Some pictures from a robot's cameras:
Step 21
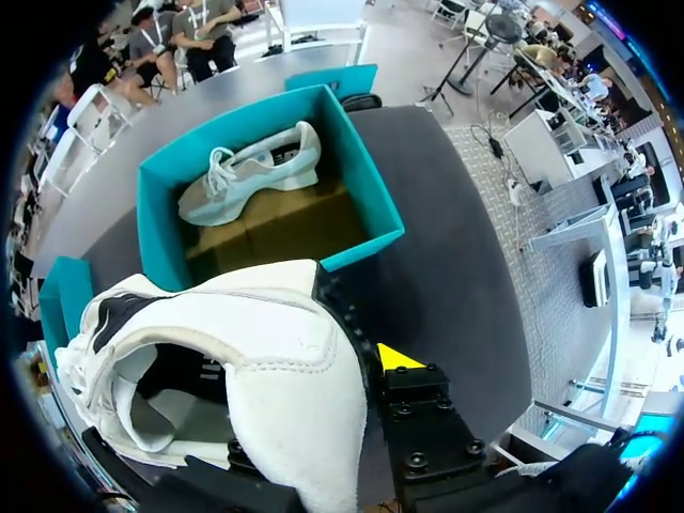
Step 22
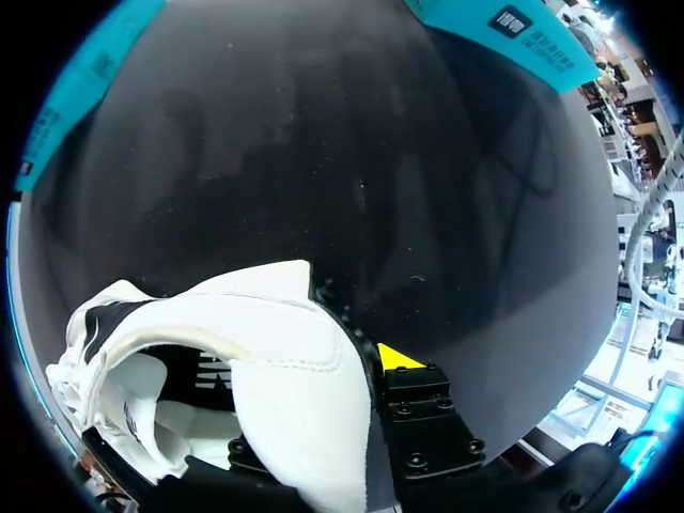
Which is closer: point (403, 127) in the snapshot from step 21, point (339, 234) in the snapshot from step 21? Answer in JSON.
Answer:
{"estimate": "point (339, 234) in the snapshot from step 21"}
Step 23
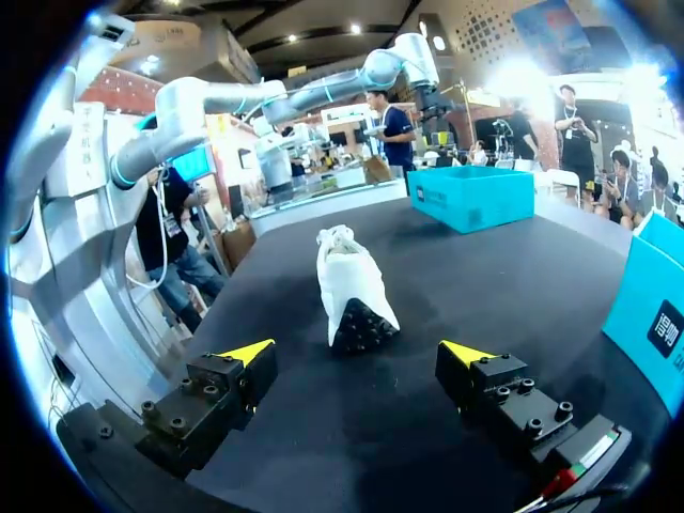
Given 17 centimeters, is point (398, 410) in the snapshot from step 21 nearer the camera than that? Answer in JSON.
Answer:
{"estimate": true}
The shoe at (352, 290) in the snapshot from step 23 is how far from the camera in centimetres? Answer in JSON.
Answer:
{"estimate_cm": 23.4}
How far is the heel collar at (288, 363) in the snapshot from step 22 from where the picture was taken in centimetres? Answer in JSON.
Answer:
{"estimate_cm": 5.8}
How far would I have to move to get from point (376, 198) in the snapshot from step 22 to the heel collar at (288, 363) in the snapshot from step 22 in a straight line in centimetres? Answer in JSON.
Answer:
{"estimate_cm": 11.9}
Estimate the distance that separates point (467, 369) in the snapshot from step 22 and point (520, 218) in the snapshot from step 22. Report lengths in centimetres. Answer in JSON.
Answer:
{"estimate_cm": 15.6}
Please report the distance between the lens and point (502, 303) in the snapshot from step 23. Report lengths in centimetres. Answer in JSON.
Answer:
{"estimate_cm": 27.8}
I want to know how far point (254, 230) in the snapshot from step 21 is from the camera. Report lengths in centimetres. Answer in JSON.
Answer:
{"estimate_cm": 38.2}
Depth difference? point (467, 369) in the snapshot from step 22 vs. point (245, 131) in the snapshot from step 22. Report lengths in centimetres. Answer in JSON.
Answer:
{"estimate_cm": 5.0}
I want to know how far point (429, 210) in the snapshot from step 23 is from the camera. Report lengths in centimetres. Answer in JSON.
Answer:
{"estimate_cm": 69.2}
